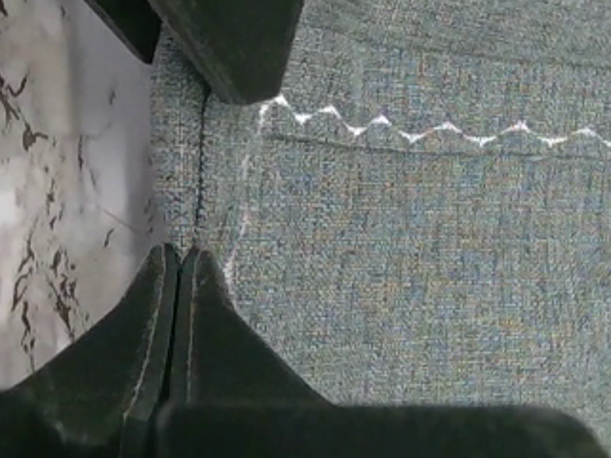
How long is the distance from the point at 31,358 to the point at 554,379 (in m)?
0.146

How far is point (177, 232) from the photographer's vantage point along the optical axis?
15.0 centimetres

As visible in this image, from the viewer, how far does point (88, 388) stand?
0.080m

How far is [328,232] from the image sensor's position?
7.57 inches

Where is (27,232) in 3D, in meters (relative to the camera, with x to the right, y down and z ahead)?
(-0.063, 0.001, 0.165)

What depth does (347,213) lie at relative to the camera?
0.637 ft

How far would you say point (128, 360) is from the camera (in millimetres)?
89

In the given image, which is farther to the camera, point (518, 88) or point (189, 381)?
point (518, 88)

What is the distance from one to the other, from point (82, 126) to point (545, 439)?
6.01 inches

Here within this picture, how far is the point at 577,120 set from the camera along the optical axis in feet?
0.724

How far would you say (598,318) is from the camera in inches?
9.10

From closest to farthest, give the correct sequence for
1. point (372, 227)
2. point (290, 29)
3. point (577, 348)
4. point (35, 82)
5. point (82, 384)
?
1. point (82, 384)
2. point (290, 29)
3. point (35, 82)
4. point (372, 227)
5. point (577, 348)

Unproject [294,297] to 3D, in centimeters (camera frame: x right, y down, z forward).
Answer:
(-0.3, 1.7, 18.9)

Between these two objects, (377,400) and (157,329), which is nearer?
(157,329)

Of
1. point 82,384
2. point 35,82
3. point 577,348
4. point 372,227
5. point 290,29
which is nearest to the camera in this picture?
point 82,384

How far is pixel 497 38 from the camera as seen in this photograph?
206mm

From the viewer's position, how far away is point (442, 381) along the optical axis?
0.685ft

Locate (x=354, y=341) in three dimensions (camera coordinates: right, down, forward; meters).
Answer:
(0.012, 0.029, 0.197)

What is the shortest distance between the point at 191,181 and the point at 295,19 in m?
0.039

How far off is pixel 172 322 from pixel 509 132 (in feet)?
0.450

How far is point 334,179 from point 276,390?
0.115 meters

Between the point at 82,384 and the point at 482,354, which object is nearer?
the point at 82,384

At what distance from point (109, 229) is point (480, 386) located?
0.111 m
